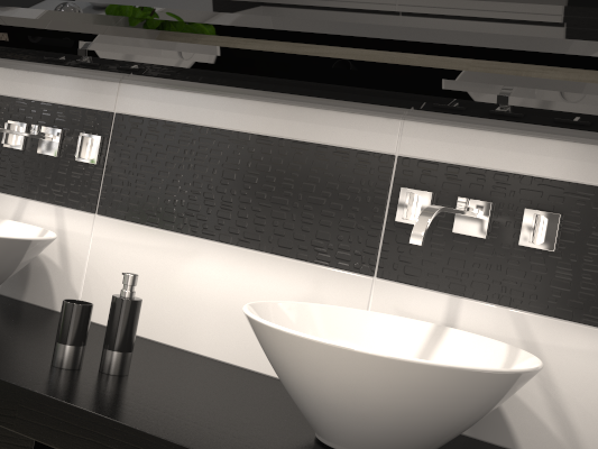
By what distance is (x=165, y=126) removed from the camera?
258 centimetres

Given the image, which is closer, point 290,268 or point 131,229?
point 290,268

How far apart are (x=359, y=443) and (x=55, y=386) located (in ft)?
1.93

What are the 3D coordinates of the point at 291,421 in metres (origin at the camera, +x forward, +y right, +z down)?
(1.95, -0.01, 0.38)

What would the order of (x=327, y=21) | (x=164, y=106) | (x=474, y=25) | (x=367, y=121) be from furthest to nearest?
(x=164, y=106) → (x=367, y=121) → (x=327, y=21) → (x=474, y=25)

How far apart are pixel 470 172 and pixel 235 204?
0.62 meters

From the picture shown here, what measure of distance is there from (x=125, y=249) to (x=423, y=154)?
0.88 metres

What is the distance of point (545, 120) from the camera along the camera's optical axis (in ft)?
6.25

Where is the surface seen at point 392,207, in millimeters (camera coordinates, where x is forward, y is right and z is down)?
(2217, 208, -39)

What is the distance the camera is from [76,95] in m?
2.75

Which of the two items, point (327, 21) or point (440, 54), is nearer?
point (440, 54)

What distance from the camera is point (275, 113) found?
240cm

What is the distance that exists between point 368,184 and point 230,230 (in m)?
0.39

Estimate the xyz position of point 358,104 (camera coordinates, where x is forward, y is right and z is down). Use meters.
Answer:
(2.17, 0.13, -0.26)

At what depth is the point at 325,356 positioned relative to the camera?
5.33ft

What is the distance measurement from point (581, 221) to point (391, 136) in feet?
1.56

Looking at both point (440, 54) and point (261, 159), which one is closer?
point (440, 54)

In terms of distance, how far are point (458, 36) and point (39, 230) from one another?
1.35 meters

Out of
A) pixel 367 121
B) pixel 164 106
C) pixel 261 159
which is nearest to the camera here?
pixel 367 121

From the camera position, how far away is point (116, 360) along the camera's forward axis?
2.08 meters

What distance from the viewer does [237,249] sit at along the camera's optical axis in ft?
7.98

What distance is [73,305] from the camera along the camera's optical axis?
205cm

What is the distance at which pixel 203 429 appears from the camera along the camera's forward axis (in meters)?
1.78
